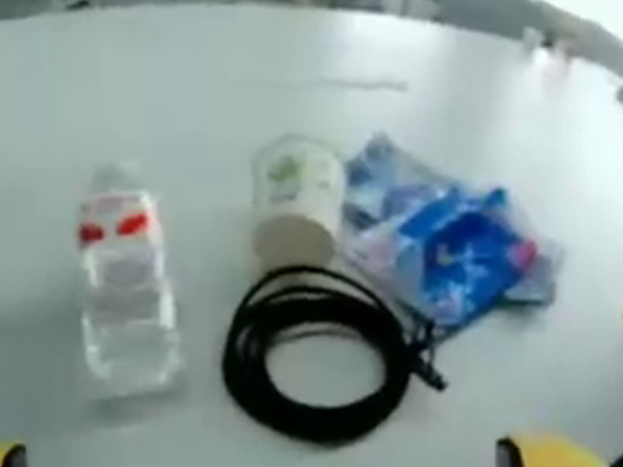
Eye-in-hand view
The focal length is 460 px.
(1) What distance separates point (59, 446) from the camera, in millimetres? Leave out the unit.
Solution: 184
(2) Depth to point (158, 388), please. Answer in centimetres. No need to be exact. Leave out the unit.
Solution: 22
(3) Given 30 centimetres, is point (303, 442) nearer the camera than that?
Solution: yes
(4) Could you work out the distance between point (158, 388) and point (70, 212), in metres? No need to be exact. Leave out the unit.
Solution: 0.18
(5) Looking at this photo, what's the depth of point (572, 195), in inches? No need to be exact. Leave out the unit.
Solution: 20
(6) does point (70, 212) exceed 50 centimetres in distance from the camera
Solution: no
